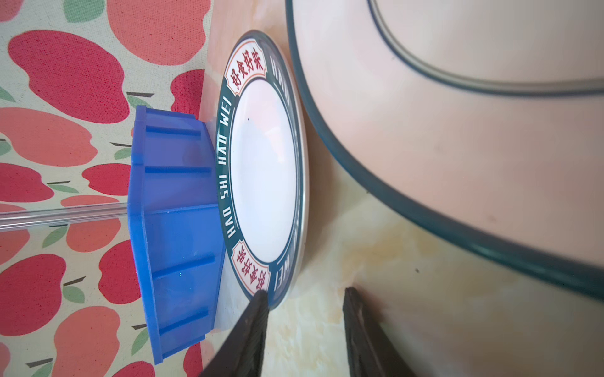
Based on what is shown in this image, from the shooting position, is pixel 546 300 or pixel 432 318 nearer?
pixel 546 300

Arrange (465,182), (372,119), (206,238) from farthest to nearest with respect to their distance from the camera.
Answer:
(206,238), (372,119), (465,182)

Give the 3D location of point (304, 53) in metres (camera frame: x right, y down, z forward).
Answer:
(0.000, -0.049, 0.088)

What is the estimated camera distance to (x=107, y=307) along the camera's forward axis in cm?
63.1

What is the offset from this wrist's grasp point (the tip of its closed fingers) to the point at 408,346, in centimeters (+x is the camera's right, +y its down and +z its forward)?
(3.7, 0.4, -2.0)

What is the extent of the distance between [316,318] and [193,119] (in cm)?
36.7

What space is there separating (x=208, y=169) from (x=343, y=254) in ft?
0.772

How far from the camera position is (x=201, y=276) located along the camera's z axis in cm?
30.8

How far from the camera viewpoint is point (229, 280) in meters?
0.294

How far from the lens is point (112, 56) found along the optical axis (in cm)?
35.3

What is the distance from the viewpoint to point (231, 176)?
0.226 m

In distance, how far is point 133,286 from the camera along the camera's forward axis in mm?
680

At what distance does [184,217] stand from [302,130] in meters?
0.203

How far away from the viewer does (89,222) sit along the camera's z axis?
2.286 ft

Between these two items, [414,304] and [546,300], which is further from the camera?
[414,304]

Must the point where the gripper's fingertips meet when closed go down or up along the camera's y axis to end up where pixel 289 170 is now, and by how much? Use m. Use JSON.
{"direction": "up", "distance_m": 0.056}

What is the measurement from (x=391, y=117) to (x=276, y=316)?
0.167 m

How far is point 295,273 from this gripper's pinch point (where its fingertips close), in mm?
11

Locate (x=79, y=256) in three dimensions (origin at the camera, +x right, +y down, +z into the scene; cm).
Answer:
(-69.6, 22.1, 65.0)

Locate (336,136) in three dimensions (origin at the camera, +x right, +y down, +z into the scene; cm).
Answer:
(1.1, -1.4, 7.3)

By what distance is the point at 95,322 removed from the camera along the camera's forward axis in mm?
606

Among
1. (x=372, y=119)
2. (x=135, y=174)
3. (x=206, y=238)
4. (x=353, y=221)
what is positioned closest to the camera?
(x=372, y=119)

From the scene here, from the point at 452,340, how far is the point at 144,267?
0.924 feet

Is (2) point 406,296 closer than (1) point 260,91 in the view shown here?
Yes

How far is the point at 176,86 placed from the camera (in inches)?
16.86

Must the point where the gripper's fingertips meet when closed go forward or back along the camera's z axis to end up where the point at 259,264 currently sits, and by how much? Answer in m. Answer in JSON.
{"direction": "forward", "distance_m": 0.076}

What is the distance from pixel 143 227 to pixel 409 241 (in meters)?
0.233
